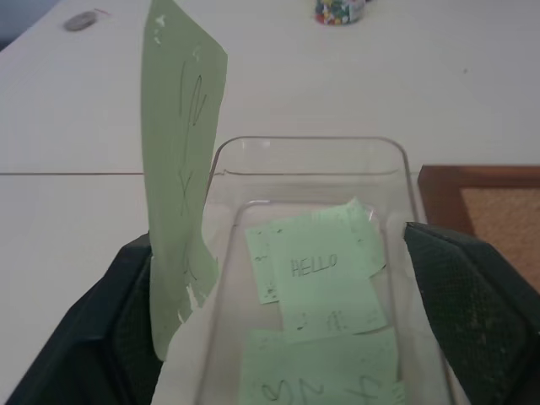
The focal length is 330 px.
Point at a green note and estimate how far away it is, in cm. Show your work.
Pixel: (329, 299)
Endpoints: (276, 284), (357, 269)
Span in the image = sqrt((357 - 276)**2 + (284 - 269)**2) = 82 px
True span ~ 4.6 cm
Depth = focal length * true span / span in the image = 330 * 4.6 / 82 = 18.5 cm
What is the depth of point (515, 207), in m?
0.198
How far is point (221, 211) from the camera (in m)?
0.222
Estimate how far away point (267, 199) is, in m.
0.226
